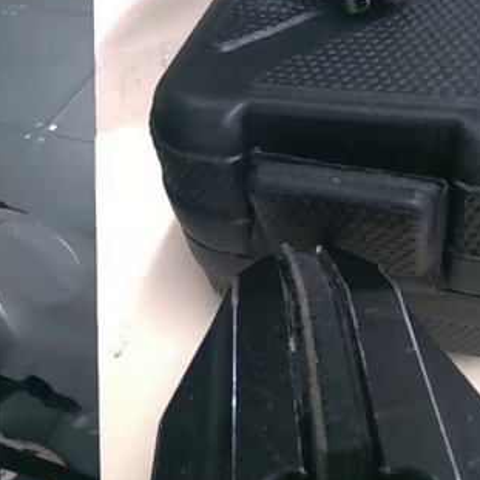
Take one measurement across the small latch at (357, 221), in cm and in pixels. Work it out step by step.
Real size ≈ 3.1 cm
Endpoints: (252, 205), (443, 234)
Apparent size = √((443 - 252)² + (234 - 205)²) = 193 px
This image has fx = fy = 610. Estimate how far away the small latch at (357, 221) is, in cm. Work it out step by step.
Distance = focal length · real size / apparent size = 610 · 3.1 / 193 = 9.8 cm
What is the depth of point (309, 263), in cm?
8.2
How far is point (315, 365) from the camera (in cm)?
6.4
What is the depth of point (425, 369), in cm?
6.5
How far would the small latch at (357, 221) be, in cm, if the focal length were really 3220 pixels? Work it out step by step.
Distance = focal length · real size / apparent size = 3220 · 3.1 / 193 = 51.7 cm
